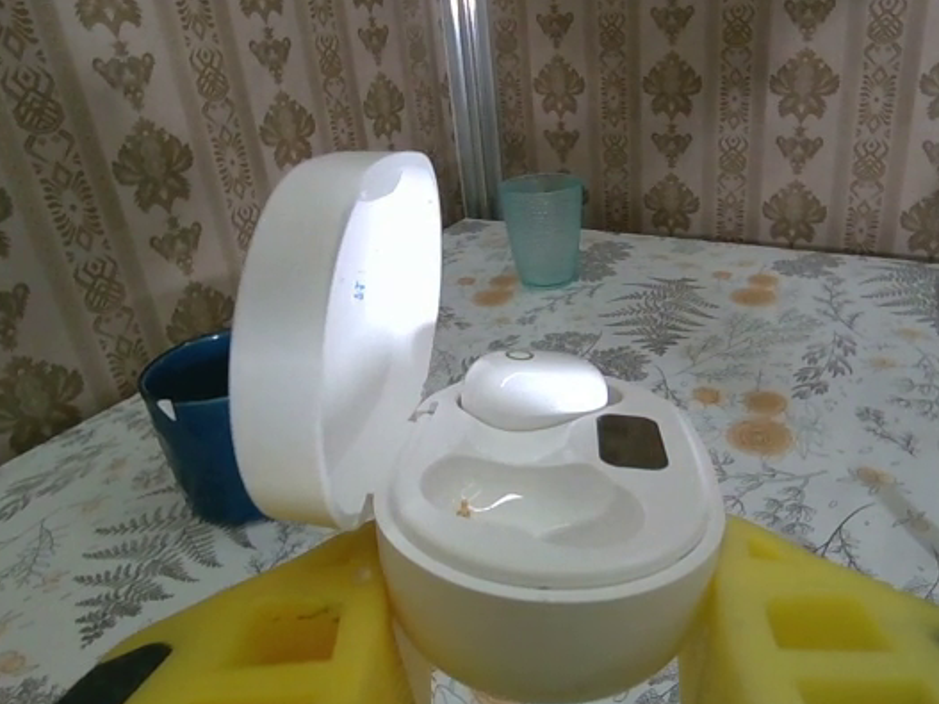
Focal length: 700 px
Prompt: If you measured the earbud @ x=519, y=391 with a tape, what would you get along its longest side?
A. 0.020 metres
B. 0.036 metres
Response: A. 0.020 metres

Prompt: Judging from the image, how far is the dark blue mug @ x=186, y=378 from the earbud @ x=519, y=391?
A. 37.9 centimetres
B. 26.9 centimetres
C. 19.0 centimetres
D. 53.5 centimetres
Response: A. 37.9 centimetres

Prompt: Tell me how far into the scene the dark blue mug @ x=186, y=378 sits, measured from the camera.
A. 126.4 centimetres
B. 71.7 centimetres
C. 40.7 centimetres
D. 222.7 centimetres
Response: C. 40.7 centimetres

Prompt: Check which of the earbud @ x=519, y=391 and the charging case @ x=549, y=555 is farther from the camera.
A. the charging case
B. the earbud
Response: B. the earbud

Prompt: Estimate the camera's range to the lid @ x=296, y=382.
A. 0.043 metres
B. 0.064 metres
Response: B. 0.064 metres

